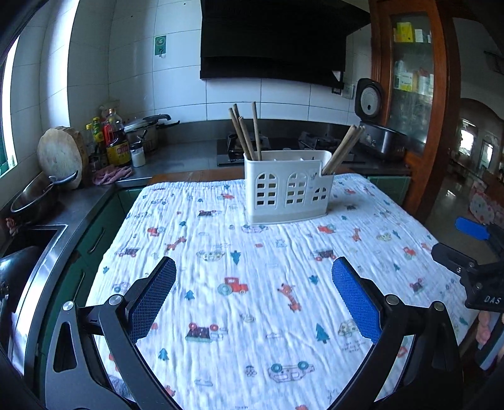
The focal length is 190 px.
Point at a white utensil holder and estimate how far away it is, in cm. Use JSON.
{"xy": [286, 185], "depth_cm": 37.8}
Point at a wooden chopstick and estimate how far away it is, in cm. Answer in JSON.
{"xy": [231, 114], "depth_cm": 32.1}
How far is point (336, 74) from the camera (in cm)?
98.6
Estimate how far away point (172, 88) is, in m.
0.936
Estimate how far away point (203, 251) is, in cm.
34.4
